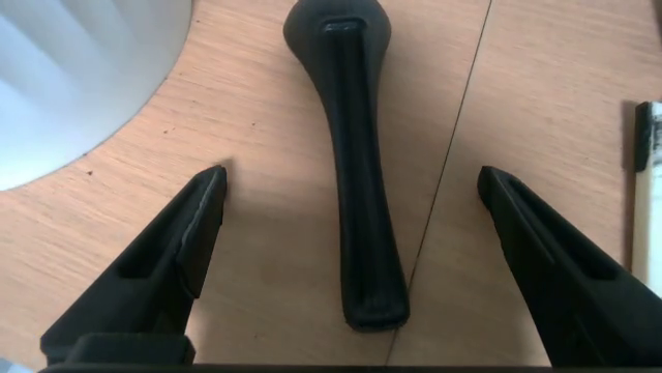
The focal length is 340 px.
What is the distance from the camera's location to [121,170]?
0.468ft

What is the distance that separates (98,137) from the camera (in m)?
0.15

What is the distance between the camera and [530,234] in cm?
9.5

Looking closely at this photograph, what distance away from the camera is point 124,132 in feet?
0.49

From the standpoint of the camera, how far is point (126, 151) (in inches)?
5.70

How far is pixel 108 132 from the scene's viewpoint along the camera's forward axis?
0.15 meters

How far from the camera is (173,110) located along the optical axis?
0.495 ft

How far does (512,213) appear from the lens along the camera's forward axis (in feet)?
0.34

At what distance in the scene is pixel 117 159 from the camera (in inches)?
5.68
